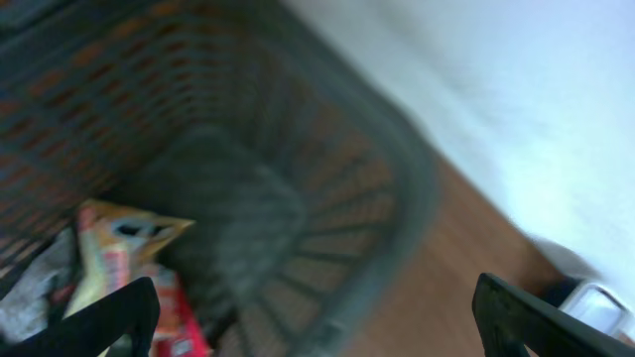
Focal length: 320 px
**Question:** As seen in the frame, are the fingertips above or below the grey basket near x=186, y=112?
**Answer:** below

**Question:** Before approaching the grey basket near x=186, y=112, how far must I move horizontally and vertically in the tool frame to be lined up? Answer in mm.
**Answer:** left 183, down 40

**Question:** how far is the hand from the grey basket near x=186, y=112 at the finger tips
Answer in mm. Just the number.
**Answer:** 413

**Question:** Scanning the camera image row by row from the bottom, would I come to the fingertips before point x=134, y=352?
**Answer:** no

